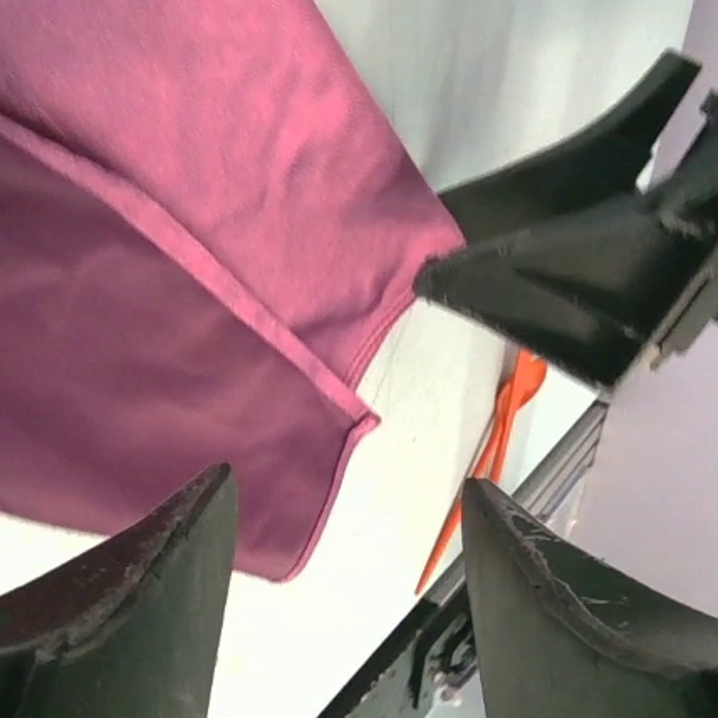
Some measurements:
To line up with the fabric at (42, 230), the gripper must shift left.
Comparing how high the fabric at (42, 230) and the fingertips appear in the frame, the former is higher.
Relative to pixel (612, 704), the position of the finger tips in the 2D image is higher.
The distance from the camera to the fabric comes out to 16.2 cm.
